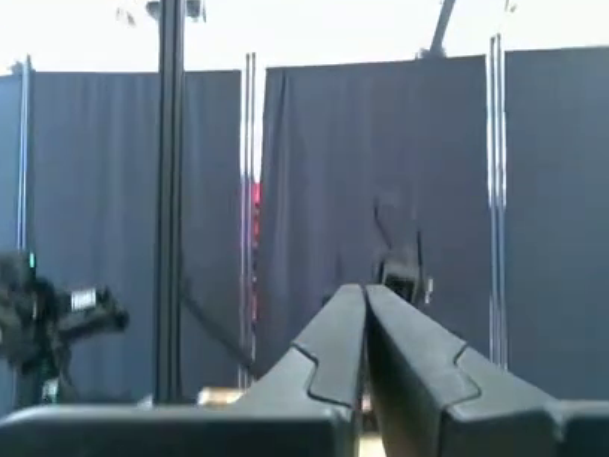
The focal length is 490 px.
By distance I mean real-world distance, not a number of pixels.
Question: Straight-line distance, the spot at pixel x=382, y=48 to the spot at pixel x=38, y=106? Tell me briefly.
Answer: Estimated: 0.900 m.

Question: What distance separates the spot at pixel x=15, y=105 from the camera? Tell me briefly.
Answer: Approximately 1.154 m.

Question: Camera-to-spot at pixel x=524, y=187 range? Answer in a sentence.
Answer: I'd estimate 1.325 m.

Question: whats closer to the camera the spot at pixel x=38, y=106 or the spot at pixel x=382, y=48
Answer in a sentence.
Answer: The spot at pixel x=38, y=106 is closer.

